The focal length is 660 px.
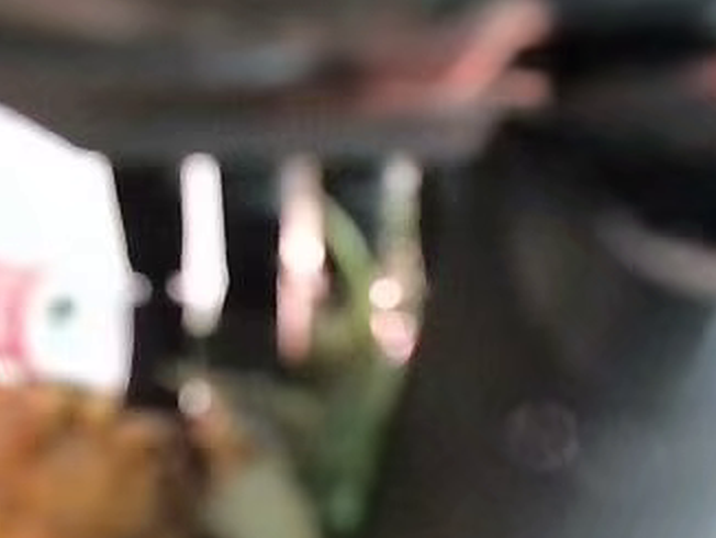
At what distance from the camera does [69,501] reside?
107mm

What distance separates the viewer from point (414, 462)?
0.075 m

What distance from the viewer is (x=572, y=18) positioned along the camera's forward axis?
0.171 ft

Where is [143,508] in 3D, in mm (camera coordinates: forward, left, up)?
(109, 38, -42)

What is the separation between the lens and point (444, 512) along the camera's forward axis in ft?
0.240

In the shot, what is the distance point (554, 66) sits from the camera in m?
0.055

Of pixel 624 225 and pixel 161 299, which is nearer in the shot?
pixel 624 225

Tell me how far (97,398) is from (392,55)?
0.097 m

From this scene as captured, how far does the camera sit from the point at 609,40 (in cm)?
5.3

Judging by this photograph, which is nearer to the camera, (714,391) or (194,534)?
(714,391)

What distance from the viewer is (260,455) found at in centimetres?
10.7

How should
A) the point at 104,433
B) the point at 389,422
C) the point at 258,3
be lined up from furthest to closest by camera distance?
the point at 104,433 → the point at 389,422 → the point at 258,3

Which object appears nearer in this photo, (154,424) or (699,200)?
(699,200)

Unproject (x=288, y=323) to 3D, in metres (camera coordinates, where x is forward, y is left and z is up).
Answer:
(0.122, 0.013, -0.010)

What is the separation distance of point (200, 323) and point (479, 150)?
2.94 inches

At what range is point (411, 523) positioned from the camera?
0.078m

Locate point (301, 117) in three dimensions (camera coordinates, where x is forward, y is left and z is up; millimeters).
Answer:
(58, 5, 12)

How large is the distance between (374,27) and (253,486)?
0.252 ft

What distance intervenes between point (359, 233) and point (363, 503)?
52mm

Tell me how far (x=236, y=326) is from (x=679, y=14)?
0.087m

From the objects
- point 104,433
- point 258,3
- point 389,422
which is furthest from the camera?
point 104,433

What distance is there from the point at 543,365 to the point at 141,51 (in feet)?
0.136

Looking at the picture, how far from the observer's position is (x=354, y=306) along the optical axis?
122mm
